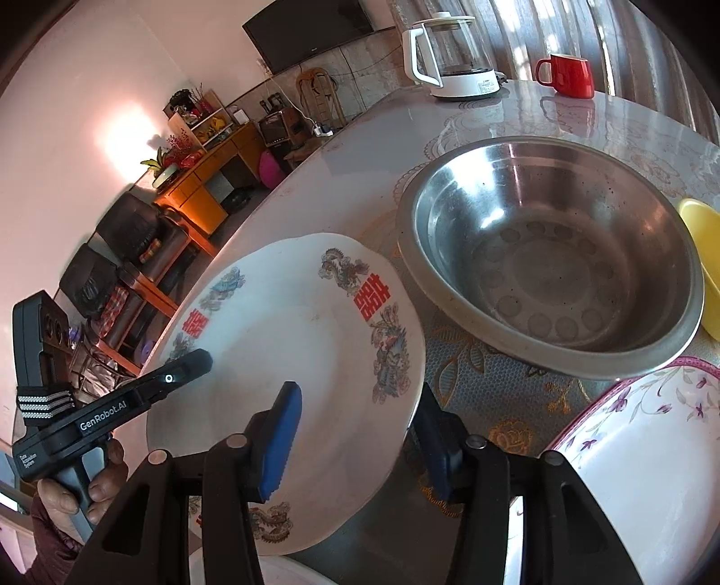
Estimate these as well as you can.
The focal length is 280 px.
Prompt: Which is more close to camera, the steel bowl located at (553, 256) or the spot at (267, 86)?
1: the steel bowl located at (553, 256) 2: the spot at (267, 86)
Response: 1

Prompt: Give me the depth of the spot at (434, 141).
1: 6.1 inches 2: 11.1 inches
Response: 2

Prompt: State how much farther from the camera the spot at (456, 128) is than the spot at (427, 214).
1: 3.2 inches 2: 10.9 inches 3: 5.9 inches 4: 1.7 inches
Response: 3

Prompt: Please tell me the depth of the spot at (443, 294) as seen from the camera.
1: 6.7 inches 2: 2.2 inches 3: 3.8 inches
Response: 3

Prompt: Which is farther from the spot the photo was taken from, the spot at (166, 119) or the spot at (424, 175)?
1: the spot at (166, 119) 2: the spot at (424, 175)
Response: 1

